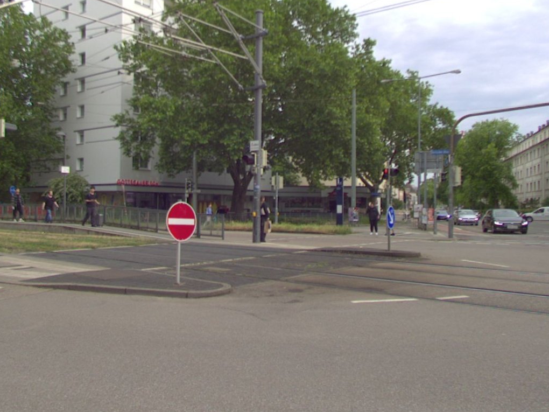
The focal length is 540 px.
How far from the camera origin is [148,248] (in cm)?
1648

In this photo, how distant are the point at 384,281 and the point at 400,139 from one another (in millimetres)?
52212

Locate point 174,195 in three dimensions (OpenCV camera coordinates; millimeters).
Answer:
(-10990, -1062, 57654)

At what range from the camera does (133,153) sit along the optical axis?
52.8 meters

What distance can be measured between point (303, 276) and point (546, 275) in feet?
15.7

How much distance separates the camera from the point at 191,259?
1309 cm

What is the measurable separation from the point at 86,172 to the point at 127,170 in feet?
18.1

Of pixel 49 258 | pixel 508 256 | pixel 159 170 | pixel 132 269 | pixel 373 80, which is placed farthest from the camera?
pixel 159 170

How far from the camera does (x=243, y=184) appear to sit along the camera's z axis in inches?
2278

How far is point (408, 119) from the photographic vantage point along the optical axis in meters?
59.5

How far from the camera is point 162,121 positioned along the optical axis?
120 ft

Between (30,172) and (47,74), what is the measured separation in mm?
12303

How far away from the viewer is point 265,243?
62.4 ft

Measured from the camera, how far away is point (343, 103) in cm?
4742

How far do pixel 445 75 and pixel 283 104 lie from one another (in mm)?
11117

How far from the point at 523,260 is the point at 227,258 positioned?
24.1 ft

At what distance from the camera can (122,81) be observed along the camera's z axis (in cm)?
5163

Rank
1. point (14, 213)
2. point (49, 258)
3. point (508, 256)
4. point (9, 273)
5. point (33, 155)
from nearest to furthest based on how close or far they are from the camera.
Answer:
1. point (9, 273)
2. point (49, 258)
3. point (508, 256)
4. point (14, 213)
5. point (33, 155)

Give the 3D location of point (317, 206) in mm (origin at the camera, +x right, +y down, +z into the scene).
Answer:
(5629, 60, 73191)

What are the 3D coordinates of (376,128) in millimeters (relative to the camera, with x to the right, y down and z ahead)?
(7370, -5505, 40177)

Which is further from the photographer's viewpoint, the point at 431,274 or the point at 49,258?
the point at 49,258

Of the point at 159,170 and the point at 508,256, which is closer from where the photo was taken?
the point at 508,256
